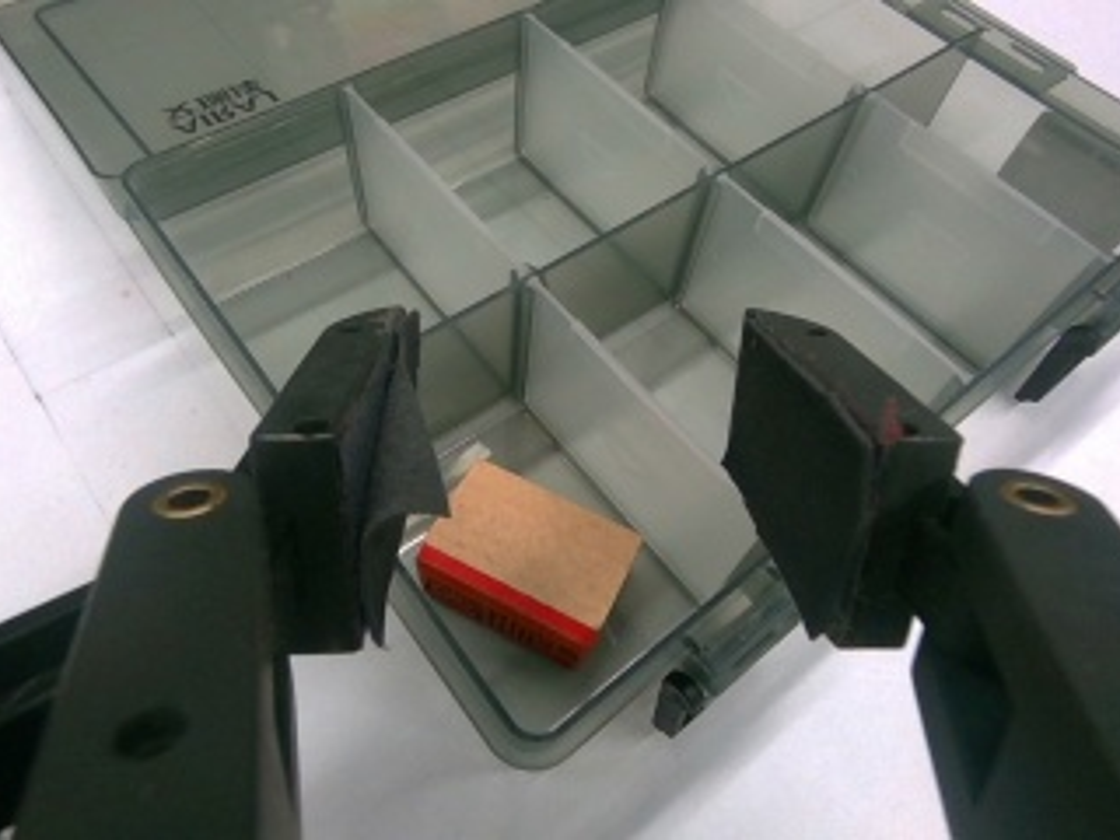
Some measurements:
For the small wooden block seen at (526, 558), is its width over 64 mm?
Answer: no
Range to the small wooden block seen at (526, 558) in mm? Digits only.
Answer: 136
